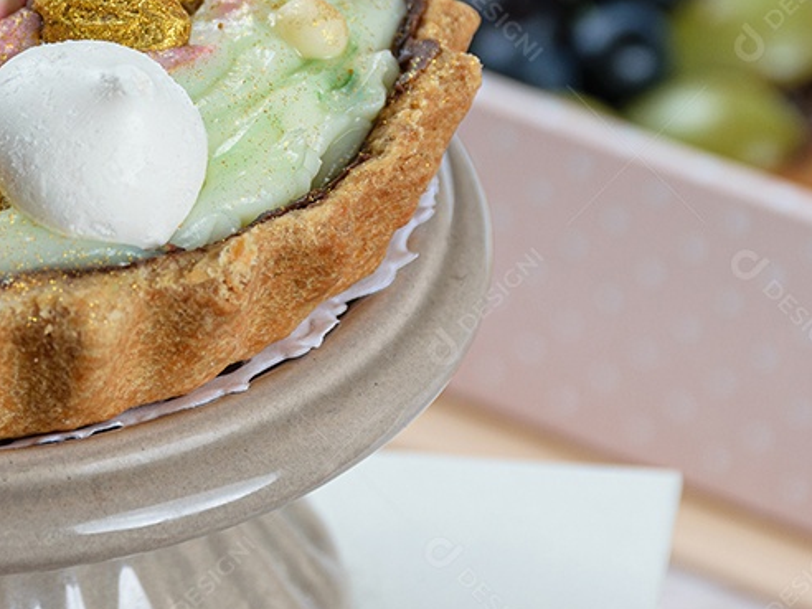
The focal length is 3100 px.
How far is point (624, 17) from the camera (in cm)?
38.9
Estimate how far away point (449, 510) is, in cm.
24.8
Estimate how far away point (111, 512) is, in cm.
18.8
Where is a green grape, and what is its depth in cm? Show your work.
Location: (725, 118)
Edge pixels: (634, 101), (806, 134)
Size in pixels = √((806 − 634)² + (134 − 101)²) = 175 px
True size ≈ 2.2 cm
Depth = focal length × true size / size in pixels = 3100 × 2.2 / 175 = 39.0 cm
